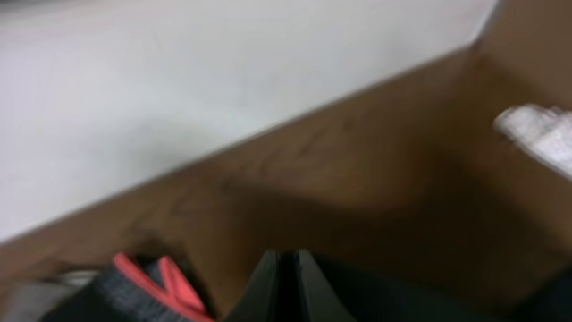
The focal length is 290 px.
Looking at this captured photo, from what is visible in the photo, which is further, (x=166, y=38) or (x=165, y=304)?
(x=166, y=38)

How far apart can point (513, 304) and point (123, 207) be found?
2.494 ft

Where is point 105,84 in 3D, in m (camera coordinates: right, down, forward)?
(-0.285, -0.120, 0.449)

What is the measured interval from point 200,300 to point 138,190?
0.307 m

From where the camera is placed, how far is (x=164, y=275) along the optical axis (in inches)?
16.73

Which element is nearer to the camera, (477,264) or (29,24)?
(29,24)

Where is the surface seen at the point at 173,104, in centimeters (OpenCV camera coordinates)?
(-21.1, -10.6, 53.7)

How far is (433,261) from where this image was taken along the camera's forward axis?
53.6cm

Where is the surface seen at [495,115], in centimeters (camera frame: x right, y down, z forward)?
(53.3, -11.7, 73.8)

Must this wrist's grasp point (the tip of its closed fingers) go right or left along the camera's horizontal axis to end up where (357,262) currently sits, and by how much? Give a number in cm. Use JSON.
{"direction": "right", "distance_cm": 13.1}

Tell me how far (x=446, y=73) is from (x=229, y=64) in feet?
2.116

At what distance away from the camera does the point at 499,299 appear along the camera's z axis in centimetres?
49.8

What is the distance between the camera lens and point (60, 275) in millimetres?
536

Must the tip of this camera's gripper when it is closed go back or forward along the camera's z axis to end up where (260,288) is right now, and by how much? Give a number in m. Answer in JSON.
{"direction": "back", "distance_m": 0.027}

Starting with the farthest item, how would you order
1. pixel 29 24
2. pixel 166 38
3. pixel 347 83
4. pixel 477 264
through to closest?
pixel 347 83
pixel 477 264
pixel 166 38
pixel 29 24

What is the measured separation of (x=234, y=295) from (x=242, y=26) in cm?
46.8

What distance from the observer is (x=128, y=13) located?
1.304ft

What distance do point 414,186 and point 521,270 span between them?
0.234 m

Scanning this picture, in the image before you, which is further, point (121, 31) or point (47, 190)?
point (47, 190)

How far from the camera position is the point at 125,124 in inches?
20.38

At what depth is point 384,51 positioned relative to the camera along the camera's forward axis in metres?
0.735

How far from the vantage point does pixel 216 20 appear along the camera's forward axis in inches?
18.25

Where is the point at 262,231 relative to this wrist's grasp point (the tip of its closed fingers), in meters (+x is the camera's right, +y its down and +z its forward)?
(-0.050, 0.105, 0.482)

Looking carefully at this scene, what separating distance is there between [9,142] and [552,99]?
3.880 feet

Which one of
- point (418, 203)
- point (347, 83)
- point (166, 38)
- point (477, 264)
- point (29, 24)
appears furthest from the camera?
point (347, 83)

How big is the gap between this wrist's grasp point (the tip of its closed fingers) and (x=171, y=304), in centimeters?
40.3

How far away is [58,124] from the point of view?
458 millimetres
